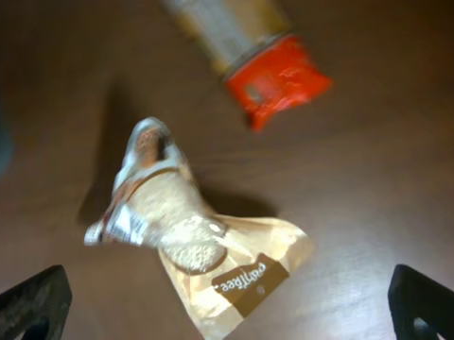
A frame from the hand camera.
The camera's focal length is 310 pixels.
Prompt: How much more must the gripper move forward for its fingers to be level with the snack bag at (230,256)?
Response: Something like 6.7 in.

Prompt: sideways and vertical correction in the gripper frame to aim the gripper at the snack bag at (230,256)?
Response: It's 0.1 in to the left and 5.3 in down in the gripper's frame.

